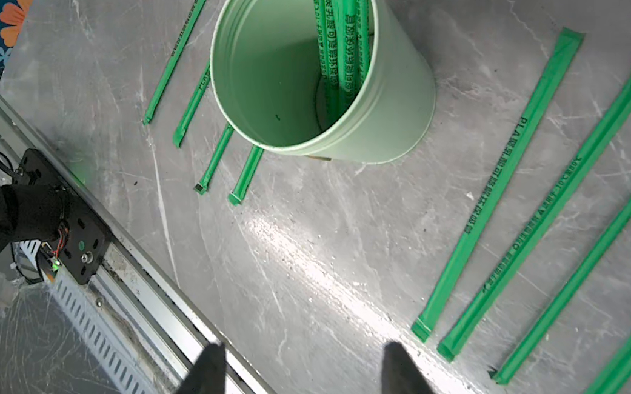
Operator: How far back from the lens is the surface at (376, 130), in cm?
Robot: 23
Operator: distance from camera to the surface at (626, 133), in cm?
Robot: 28
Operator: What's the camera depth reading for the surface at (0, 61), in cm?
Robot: 65
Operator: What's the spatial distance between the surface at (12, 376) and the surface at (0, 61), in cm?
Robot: 47
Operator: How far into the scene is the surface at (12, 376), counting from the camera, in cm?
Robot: 55
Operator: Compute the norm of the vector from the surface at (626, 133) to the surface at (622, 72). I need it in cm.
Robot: 4
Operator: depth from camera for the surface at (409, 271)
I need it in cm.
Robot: 34
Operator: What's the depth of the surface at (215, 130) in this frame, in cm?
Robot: 42
